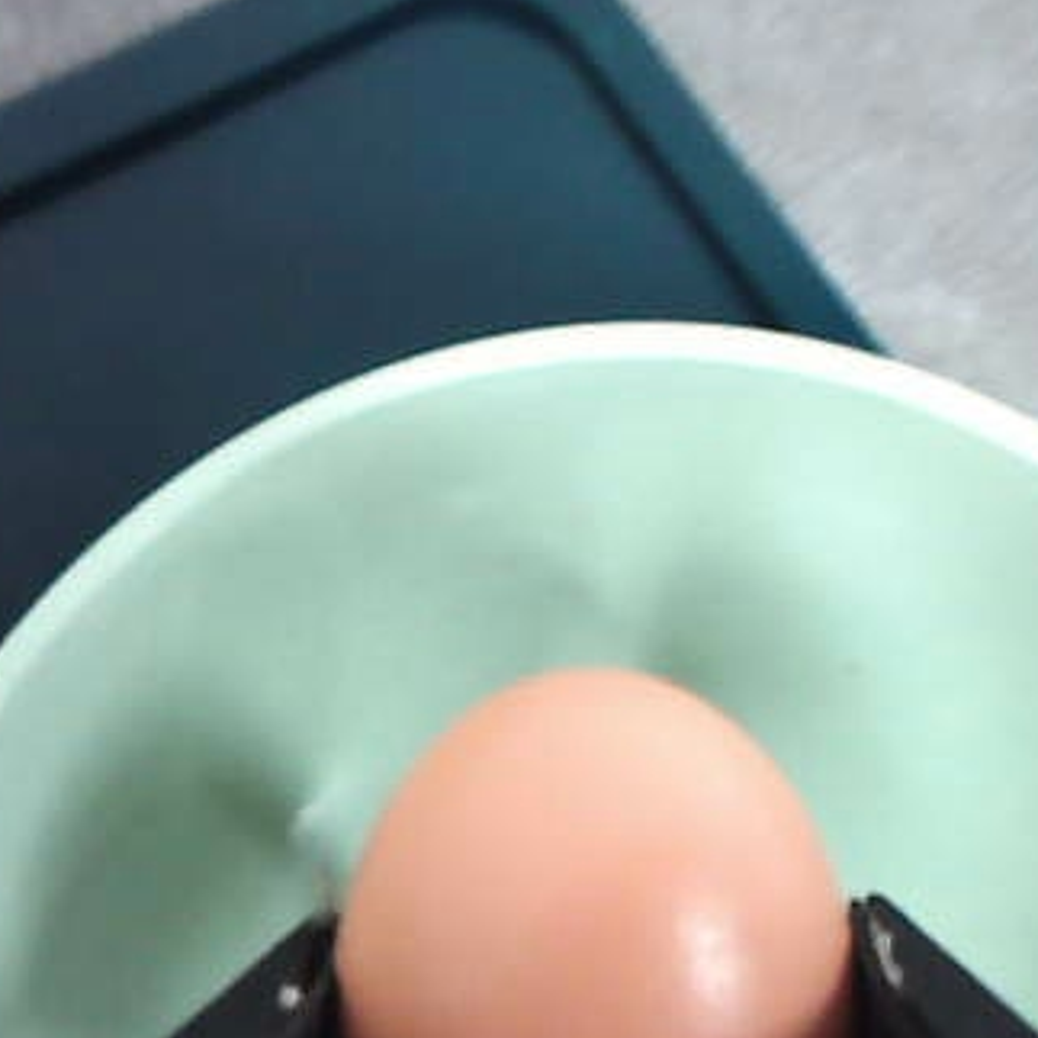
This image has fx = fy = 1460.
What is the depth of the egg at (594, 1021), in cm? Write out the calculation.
Physical span ≈ 3.8 cm
Opposite edges: (342, 1021), (853, 1021)
Span in pixels = 853 − 342 = 511 px
Distance from the camera = focal length × physical span / span in pixels = 1460 × 3.8 / 511 = 10.9 cm
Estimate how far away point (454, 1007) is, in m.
0.104
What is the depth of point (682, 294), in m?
0.204
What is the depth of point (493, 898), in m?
0.106
